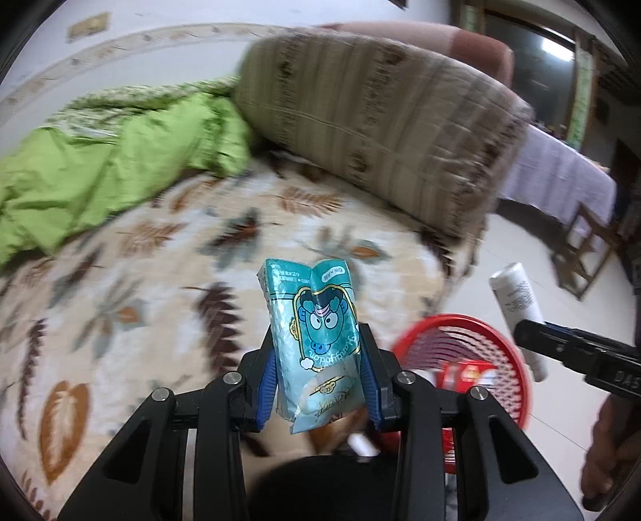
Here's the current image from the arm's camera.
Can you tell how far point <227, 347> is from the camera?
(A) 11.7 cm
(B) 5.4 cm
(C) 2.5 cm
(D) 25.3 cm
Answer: (D) 25.3 cm
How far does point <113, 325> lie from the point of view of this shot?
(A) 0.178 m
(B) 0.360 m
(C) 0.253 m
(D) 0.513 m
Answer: (C) 0.253 m
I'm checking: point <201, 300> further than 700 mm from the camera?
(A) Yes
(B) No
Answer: (B) No
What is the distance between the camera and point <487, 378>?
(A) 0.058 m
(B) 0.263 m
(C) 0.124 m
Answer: (B) 0.263 m
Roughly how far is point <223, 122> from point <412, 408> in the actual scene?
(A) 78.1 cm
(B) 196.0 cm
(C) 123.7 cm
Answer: (A) 78.1 cm
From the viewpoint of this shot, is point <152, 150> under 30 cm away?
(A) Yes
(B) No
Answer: (B) No
